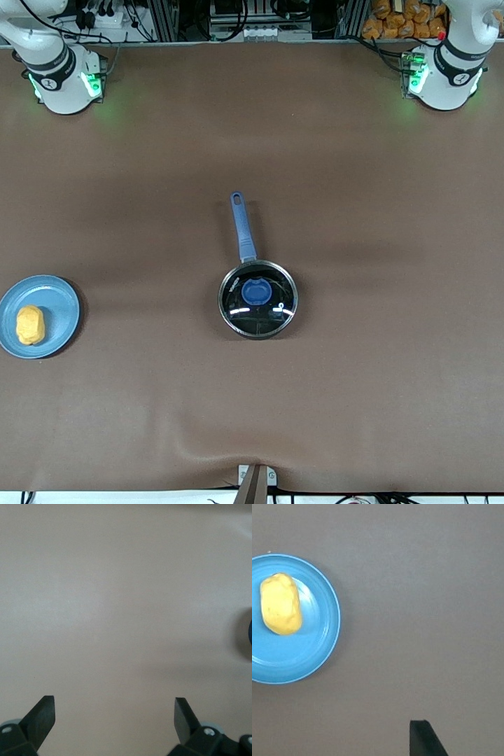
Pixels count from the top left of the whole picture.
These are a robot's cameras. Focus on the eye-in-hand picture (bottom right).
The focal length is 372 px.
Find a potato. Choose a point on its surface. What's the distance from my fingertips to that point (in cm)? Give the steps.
Where the fingertips would meet: pixel (300, 727), depth ≈ 16.4 cm
Potato: pixel (279, 604), depth ≈ 53.6 cm
Forward = object depth - fingertip depth = 53.6 - 16.4 = 37.2 cm
Right of the fingertips ≈ -5.5 cm
Down from the fingertips ≈ -4.3 cm
Total distance = √(forward² + right² + down²) = √(37.2² + (-5.5)² + (-4.3)²) = 37.8 cm
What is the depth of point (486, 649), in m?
0.592
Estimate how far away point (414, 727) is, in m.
0.140
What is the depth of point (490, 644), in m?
0.592
